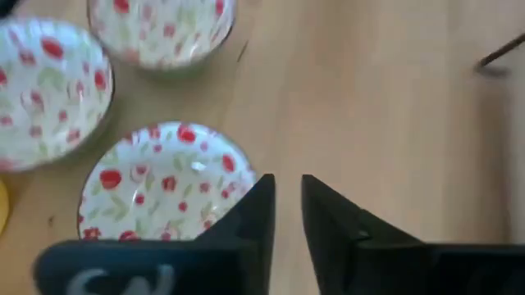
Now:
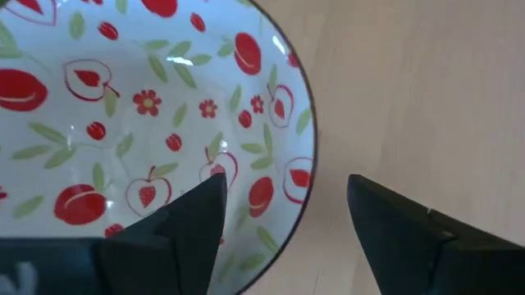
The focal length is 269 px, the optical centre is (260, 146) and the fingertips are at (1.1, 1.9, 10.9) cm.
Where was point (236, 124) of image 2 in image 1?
[220, 197]
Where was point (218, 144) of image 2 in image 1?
[209, 208]
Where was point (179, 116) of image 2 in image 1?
[187, 191]
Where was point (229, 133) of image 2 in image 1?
[215, 202]
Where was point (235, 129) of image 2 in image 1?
[219, 199]
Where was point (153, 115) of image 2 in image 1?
[172, 190]
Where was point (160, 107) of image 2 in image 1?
[176, 186]
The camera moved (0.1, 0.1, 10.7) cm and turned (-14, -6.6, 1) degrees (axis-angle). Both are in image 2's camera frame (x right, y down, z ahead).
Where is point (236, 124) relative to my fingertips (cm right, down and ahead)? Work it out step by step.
Same point in image 1: (220, 197)
Lens distortion: small, but the shift is too small to rely on once the turn is undone
Depth by eye ~ 15.3 cm
Right of the camera = (x - centre x) * depth / focal length = (236 - 260) * 15.3 / 269 = -1.4 cm
Down from the camera = (y - centre y) * depth / focal length = (124 - 146) * 15.3 / 269 = -1.3 cm
Offset = (right, down, depth) - fingertips = (-1.4, -1.3, 15.3) - (1.1, 1.9, 10.9) = (-2.5, -3.2, 4.4) cm
Between the fingers? no
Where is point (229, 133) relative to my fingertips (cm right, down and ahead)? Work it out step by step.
Same point in image 1: (215, 202)
Lens distortion: small, but the shift is too small to rely on once the turn is undone
Depth by eye ~ 15.6 cm
Right of the camera = (x - centre x) * depth / focal length = (229 - 260) * 15.6 / 269 = -1.8 cm
Down from the camera = (y - centre y) * depth / focal length = (133 - 146) * 15.6 / 269 = -0.8 cm
Offset = (right, down, depth) - fingertips = (-1.8, -0.8, 15.6) - (1.1, 1.9, 10.9) = (-2.9, -2.7, 4.7) cm
Between the fingers? no
